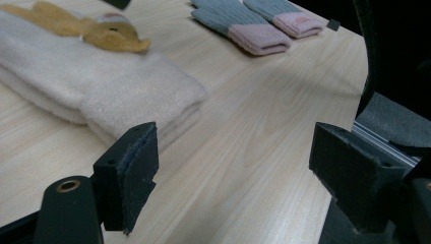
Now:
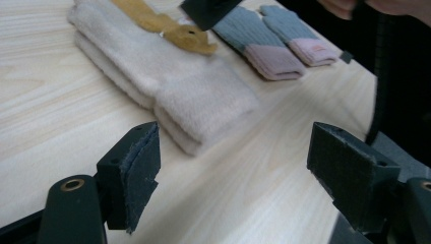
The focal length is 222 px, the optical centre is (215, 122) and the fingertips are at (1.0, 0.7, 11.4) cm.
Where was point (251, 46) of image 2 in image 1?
[233, 26]
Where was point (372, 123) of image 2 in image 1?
[367, 82]
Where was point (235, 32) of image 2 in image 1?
[217, 17]
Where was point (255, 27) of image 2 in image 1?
[237, 11]
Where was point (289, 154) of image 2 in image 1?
[285, 118]
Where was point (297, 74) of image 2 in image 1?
[283, 46]
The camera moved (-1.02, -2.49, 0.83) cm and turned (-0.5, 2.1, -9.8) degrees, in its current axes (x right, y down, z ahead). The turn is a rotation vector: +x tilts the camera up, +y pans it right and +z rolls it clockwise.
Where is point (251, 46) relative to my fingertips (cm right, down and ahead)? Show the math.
Same point in image 1: (233, 26)
Lens distortion: small
Without the rotation = (233, 26) rotated by (0.5, -2.1, 9.8) degrees = (241, 28)
Shift in y = 28 - 46 = -18 px
Pixels from centre = 28 - 122 = -94 px
Depth = (focal length * move down - pixels from centre * move ahead) / shift = (222 * (-2.49) - (-94) * 0.83) / (-18) = (-552.78 - (-78.02)) / (-18) = -474.76 / (-18) = 26.4 cm
Right of the camera = (x - centre x) * depth / focal length = (251 - 215) * 26.4 / 222 = 4.3 cm
Down from the camera = (y - centre y) * depth / focal length = (46 - 122) * 26.4 / 222 = -9.0 cm
Offset = (right, down, depth) - fingertips = (4.3, -9.0, 26.4) - (1.0, 0.7, 11.4) = (3.3, -9.7, 15.0) cm
Between the fingers? no
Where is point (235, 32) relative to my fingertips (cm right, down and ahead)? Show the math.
Same point in image 1: (217, 17)
Lens distortion: small
Without the rotation = (217, 17) rotated by (0.5, -2.1, 9.8) degrees = (227, 16)
Shift in y = 16 - 32 = -16 px
Pixels from centre = 16 - 122 = -106 px
Depth = (focal length * move down - pixels from centre * move ahead) / shift = (222 * (-2.49) - (-106) * 0.83) / (-16) = (-552.78 - (-87.98)) / (-16) = -464.8 / (-16) = 29.1 cm
Right of the camera = (x - centre x) * depth / focal length = (235 - 215) * 29.1 / 222 = 2.6 cm
Down from the camera = (y - centre y) * depth / focal length = (32 - 122) * 29.1 / 222 = -11.8 cm
Offset = (right, down, depth) - fingertips = (2.6, -11.8, 29.1) - (1.0, 0.7, 11.4) = (1.6, -12.5, 17.7) cm
Between the fingers? no
